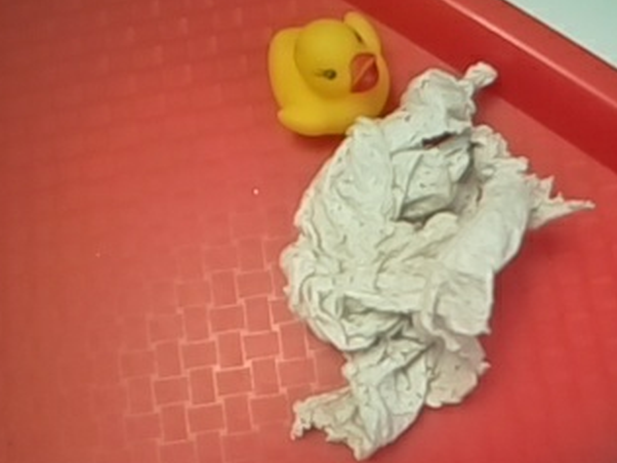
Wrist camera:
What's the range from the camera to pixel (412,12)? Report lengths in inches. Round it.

7 inches

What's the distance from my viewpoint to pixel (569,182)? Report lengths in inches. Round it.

7 inches

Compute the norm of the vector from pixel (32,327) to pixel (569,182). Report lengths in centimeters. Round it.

15 centimeters

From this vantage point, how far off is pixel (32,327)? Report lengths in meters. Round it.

0.18 meters

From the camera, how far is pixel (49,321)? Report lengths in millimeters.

180 millimeters

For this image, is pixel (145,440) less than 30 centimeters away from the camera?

Yes

